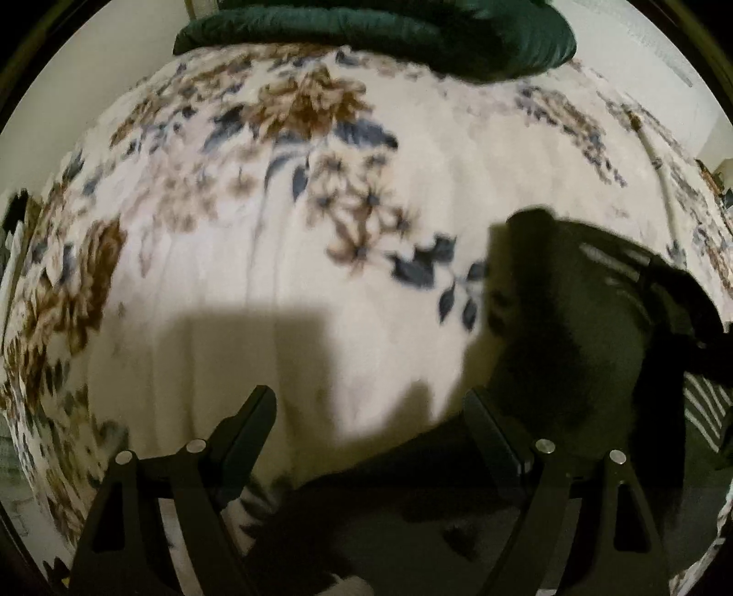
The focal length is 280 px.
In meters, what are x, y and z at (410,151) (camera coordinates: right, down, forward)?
(0.035, -0.134, 0.203)

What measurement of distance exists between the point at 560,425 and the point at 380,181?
0.194 metres

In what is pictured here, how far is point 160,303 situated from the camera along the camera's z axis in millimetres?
158

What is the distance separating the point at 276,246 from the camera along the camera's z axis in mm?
172

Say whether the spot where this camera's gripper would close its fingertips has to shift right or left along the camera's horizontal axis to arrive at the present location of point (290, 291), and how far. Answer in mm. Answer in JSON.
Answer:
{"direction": "left", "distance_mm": 46}

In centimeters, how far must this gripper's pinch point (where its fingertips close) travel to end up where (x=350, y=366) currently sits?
2.3

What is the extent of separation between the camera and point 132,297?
15.9 cm

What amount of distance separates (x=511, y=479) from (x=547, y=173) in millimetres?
263

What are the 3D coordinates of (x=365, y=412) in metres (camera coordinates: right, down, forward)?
(-0.002, 0.052, 0.143)

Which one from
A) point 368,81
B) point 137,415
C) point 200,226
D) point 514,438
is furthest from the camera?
point 368,81

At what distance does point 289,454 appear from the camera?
133mm

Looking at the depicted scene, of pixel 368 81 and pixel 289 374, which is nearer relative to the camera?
pixel 289 374

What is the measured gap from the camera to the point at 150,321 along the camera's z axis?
154mm

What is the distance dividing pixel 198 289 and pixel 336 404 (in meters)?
0.117

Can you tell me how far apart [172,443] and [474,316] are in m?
0.203

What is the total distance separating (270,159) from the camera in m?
0.199

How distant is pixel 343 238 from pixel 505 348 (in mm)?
121

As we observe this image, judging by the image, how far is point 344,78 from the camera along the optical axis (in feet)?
0.810

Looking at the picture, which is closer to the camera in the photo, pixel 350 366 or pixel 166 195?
pixel 350 366

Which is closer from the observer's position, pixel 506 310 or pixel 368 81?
pixel 506 310

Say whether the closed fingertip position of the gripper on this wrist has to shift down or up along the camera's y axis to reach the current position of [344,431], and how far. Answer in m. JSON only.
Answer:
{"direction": "down", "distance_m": 0.027}

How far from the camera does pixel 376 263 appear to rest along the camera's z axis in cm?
17.1

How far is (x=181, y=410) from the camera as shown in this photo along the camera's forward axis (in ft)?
0.447

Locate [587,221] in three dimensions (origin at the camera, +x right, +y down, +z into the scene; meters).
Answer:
(0.195, -0.082, 0.184)

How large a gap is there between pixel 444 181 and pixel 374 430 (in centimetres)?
18.0

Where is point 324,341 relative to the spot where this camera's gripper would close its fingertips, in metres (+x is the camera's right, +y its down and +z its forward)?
(-0.024, -0.020, 0.024)

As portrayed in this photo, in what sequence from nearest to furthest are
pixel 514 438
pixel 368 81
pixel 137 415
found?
pixel 514 438, pixel 137 415, pixel 368 81
